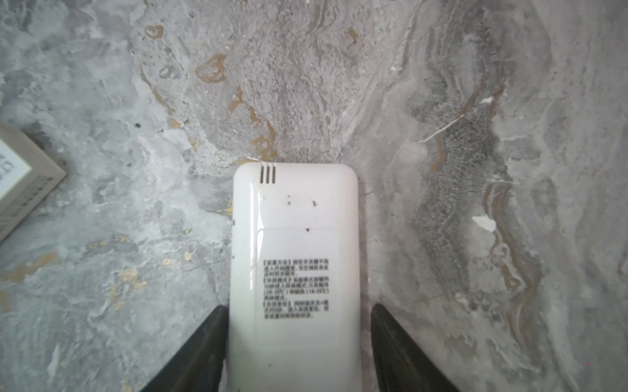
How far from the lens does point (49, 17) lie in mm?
106

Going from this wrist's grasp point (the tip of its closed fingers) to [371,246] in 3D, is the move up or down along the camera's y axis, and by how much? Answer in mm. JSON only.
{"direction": "up", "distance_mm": 25}

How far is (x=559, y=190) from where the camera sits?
0.385ft

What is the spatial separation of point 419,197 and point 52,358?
17.8cm

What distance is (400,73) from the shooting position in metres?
0.117

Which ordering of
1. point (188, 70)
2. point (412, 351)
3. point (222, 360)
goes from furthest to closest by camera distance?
point (188, 70)
point (222, 360)
point (412, 351)

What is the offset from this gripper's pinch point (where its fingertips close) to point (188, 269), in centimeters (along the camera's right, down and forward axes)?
(-4.9, -1.7, 0.5)

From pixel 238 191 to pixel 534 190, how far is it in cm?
15.2

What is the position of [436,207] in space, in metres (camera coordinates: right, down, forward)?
(0.070, 0.007, 0.111)

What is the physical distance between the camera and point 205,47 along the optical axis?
0.110 metres

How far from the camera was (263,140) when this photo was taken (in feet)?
0.354

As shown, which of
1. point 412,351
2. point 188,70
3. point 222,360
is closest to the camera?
point 412,351

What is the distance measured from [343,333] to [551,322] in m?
0.112

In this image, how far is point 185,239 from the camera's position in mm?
101

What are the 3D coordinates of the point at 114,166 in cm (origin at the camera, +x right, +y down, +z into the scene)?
(-8.5, -1.1, 10.1)

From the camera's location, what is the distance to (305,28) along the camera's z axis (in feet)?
0.378

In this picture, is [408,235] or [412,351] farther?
[408,235]

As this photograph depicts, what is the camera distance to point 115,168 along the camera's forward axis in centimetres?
10.1

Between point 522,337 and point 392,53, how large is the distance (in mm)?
150

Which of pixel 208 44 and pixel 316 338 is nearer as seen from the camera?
pixel 316 338

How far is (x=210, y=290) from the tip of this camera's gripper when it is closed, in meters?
0.040

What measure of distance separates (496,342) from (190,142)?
0.572 feet

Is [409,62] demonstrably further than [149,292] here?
Yes

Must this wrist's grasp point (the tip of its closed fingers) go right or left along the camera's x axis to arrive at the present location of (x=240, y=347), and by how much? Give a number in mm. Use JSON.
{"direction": "left", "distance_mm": 21}

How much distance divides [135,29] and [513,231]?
0.214 m

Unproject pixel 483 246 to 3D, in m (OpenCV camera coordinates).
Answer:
(0.094, 0.026, 0.111)

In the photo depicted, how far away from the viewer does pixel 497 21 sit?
124mm
